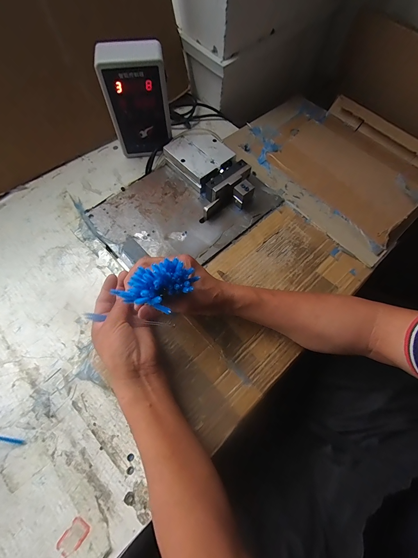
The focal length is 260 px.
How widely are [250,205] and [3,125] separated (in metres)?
0.47

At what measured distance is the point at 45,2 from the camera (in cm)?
41.7

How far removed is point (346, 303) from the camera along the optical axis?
0.37 metres

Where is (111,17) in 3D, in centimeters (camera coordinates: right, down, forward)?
(-18.3, -49.1, 49.3)

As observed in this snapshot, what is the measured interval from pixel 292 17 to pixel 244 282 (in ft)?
2.86

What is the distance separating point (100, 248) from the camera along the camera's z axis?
18.92 inches

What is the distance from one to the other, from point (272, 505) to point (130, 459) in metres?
0.26

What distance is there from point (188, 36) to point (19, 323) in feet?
2.18

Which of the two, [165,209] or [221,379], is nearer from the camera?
[221,379]

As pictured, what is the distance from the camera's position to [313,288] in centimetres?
44.8

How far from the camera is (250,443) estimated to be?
1.690ft

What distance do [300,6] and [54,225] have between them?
2.923ft

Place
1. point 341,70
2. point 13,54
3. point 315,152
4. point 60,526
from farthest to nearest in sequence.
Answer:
point 341,70 → point 315,152 → point 13,54 → point 60,526

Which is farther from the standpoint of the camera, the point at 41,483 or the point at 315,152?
the point at 315,152

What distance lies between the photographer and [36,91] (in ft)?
1.53

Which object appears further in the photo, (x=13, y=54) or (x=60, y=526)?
(x=13, y=54)

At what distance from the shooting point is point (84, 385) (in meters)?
0.39

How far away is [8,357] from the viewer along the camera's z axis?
399 millimetres

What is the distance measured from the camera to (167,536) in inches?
10.90

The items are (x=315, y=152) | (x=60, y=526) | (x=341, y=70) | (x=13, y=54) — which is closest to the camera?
(x=60, y=526)

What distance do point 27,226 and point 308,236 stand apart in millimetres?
531

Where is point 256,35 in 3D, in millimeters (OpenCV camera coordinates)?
(171, -875, 946)

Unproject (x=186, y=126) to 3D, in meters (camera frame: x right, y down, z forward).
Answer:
(-0.052, -0.356, 0.615)
